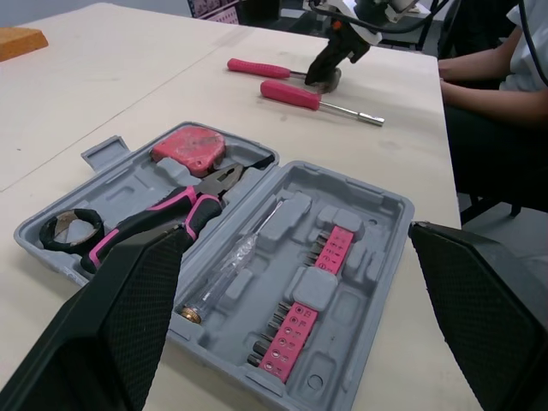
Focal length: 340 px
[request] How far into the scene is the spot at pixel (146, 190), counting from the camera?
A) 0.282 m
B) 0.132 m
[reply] A)
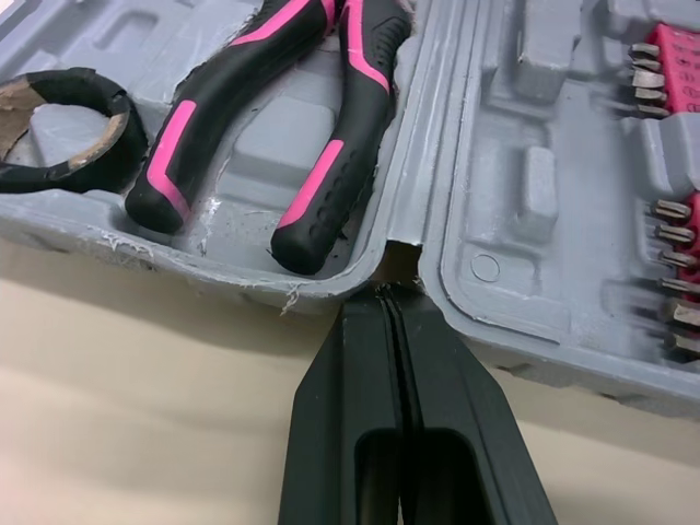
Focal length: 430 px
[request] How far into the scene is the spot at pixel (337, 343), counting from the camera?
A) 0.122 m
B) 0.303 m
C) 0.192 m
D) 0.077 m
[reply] D)
